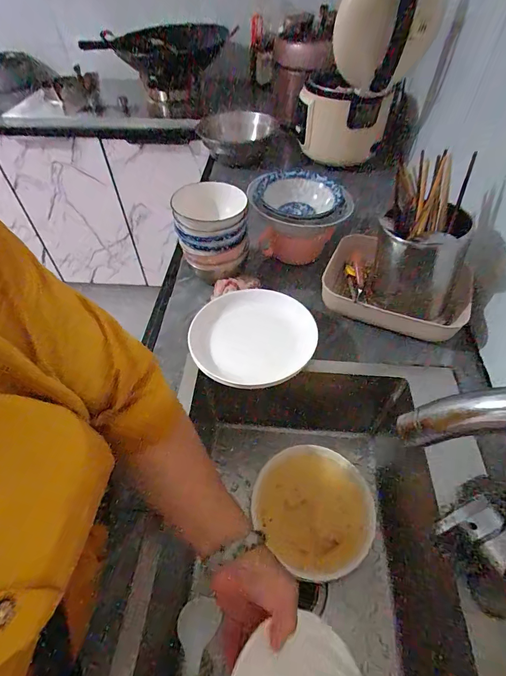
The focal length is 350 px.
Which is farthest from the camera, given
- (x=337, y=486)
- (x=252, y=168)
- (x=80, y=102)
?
(x=80, y=102)

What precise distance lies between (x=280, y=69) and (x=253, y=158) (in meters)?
0.252

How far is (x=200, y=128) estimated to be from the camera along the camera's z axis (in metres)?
0.994

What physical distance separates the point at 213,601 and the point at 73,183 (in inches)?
56.10

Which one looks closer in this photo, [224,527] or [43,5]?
[224,527]

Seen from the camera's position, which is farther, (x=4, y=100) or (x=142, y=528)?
(x=4, y=100)

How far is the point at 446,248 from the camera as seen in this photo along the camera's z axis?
0.478 m

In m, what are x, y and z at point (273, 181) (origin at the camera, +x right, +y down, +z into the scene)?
(0.039, -0.304, 0.674)

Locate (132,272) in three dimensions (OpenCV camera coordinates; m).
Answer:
(-0.578, -0.316, 1.670)

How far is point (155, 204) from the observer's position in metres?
1.343

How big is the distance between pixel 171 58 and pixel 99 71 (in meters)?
0.292

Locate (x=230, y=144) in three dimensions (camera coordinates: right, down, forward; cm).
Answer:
(-5.9, -51.3, 92.0)

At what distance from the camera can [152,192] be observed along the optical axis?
1306mm

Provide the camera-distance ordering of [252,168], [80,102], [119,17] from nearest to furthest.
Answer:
[252,168], [119,17], [80,102]

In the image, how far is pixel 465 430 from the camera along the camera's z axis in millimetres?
184

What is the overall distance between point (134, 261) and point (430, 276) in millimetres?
1383

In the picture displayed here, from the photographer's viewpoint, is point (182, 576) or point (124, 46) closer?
point (182, 576)

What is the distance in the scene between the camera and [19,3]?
1113 millimetres

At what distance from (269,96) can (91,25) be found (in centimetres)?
59.9

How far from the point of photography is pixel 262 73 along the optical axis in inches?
42.90

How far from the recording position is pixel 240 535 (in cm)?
34.9

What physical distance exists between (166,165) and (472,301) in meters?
1.071

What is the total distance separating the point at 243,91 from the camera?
4.201 feet
